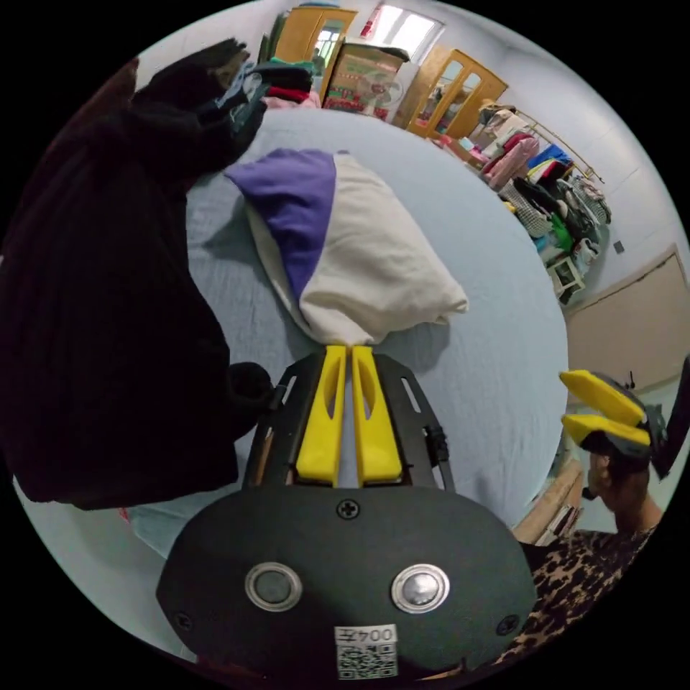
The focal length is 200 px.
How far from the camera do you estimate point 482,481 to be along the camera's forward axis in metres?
0.196

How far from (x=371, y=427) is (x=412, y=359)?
15.2 cm

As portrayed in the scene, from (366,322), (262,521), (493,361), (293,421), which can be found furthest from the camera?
(493,361)

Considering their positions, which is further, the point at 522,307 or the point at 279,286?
the point at 522,307

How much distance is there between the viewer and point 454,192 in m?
0.374

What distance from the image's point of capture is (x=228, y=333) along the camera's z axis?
174 mm

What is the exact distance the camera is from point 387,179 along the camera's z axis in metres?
0.298

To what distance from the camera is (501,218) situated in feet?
1.435

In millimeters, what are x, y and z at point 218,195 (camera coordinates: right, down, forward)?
(-192, -233, 208)

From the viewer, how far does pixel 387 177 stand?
0.995ft

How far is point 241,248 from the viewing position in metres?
0.199

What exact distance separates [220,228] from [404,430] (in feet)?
0.948

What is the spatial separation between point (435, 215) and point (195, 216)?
1.296 ft

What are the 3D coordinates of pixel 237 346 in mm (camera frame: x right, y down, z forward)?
(-103, -6, 173)

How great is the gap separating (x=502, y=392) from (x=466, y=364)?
0.268 ft

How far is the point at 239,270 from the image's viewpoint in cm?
19.2

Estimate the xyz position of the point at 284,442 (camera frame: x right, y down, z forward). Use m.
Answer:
(-0.023, 0.033, 0.068)

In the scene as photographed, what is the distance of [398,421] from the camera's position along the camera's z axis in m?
0.077

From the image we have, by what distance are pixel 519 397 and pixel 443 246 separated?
271 mm

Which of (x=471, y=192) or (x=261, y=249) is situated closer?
(x=261, y=249)

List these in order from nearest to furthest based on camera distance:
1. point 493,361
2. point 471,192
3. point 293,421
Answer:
1. point 293,421
2. point 493,361
3. point 471,192

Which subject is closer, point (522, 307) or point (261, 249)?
point (261, 249)

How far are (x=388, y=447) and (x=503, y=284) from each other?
0.418 meters
